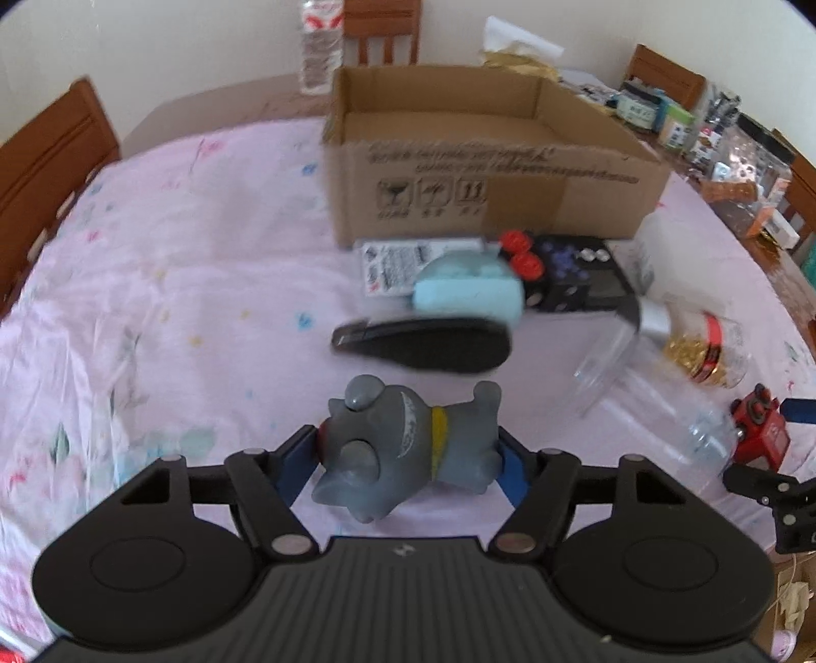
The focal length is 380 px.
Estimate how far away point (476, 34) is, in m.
0.98
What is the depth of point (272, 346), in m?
0.20
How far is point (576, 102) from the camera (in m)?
0.31
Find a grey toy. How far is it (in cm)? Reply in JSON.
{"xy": [383, 445], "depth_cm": 12.0}
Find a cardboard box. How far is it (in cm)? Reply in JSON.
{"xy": [432, 150], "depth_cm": 19.0}
